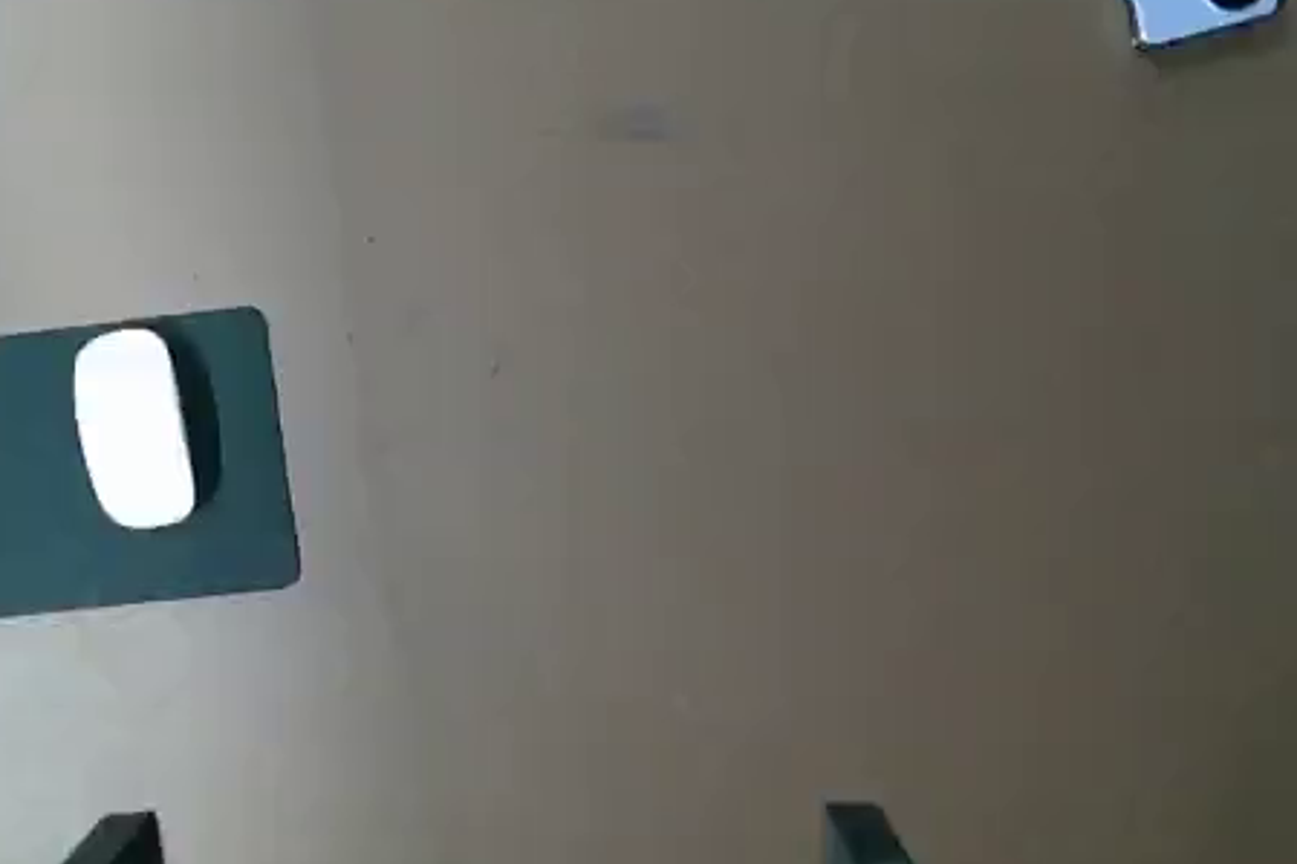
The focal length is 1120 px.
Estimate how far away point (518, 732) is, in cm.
65.4
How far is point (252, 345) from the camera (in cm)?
64.2
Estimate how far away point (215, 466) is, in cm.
64.8
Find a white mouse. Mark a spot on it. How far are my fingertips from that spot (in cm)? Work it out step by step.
Where the fingertips would meet: at (502, 816), depth ≈ 15.6 cm
White mouse: at (128, 397), depth ≈ 63.4 cm
Ahead = object depth - fingertip depth = 63.4 - 15.6 = 47.8 cm
Right of the fingertips ≈ -23.9 cm
Down from the fingertips ≈ -7.0 cm
Total distance = √(ahead² + right² + down²) = √(47.8² + (-23.9)² + (-7.0)²) = 53.9 cm
